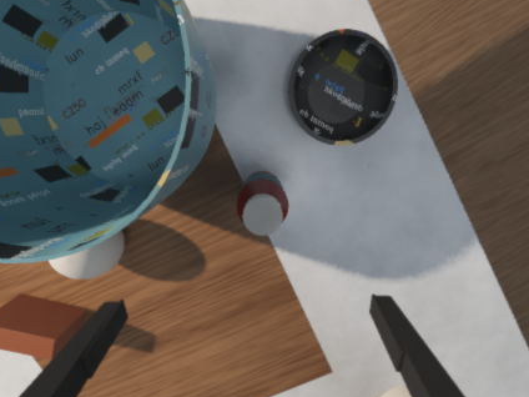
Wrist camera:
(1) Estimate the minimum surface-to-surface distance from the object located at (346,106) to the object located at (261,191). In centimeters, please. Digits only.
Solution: 5.4
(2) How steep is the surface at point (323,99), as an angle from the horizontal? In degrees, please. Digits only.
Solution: 0
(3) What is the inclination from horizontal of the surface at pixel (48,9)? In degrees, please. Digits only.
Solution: 80
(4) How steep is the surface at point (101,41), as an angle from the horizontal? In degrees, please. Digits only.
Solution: 0
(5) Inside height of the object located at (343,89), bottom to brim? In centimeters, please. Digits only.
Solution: 2.6
